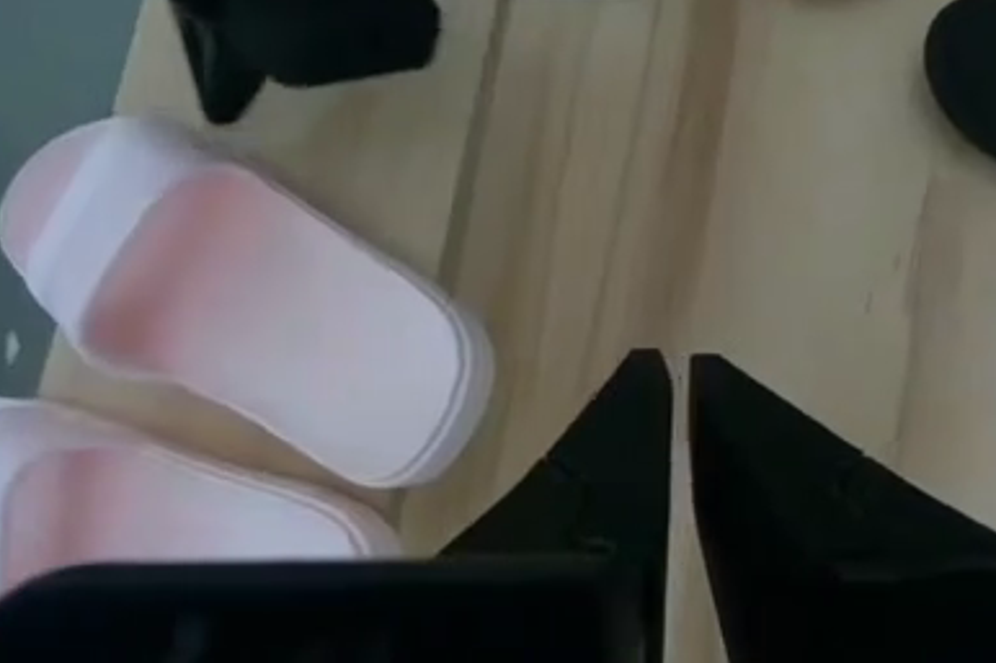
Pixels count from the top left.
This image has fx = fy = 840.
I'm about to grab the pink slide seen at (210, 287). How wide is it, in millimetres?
84 mm
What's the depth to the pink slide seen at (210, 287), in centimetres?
32.9 cm
